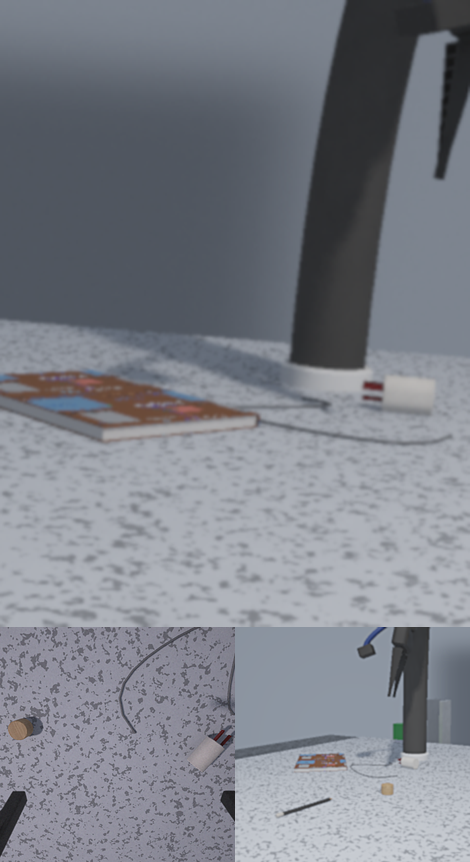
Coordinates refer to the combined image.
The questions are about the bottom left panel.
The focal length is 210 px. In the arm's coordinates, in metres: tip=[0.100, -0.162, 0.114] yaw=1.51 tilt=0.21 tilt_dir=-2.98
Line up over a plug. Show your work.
Plug: pixel (207, 752)
Going straight down, the gripper lands at: (120, 724)
Error right in the picture ~ 0.120 m
Error up in the picture ~ -0.031 m
Picture right, in the arm's axes = (cos(yaw), sin(yaw)) = (cos(1.51), sin(1.51)) = (0.061, 0.998)
Picture up, in the arm's axes = (-sin(yaw), cos(yaw)) = (-0.998, 0.061)
Move = error right * picture right + error up * picture up = 0.120 * (0.061, 0.998) + (-0.031) * (-0.998, 0.061) = (0.038, 0.118) m
New position = tip + move = (0.100, -0.162) + (0.038, 0.118) = (0.138, -0.044) m
Length of the move = sqrt(0.038**2 + 0.118**2) = 0.124 m
Lined up already (within 0.02 m)? 0.124 >= 0.02, so no
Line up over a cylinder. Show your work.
Cylinder: pixel (20, 729)
Going straight down, the gripper lands at: (120, 724)
Error right in the picture ~ -0.139 m
Error up in the picture ~ -0.004 m
Picture right, in the arm's axes = (cos(yaw), sin(yaw)) = (cos(1.51), sin(1.51)) = (0.061, 0.998)
Picture up, in the arm's axes = (-sin(yaw), cos(yaw)) = (-0.998, 0.061)
Move = error right * picture right + error up * picture up = -0.139 * (0.061, 0.998) + (-0.004) * (-0.998, 0.061) = (-0.004, -0.139) m
New position = tip + move = (0.100, -0.162) + (-0.004, -0.139) = (0.096, -0.301) m
Length of the move = sqrt((-0.004)**2 + (-0.139)**2) = 0.139 m
Lined up already (within 0.02 m)? 0.139 >= 0.02, so no
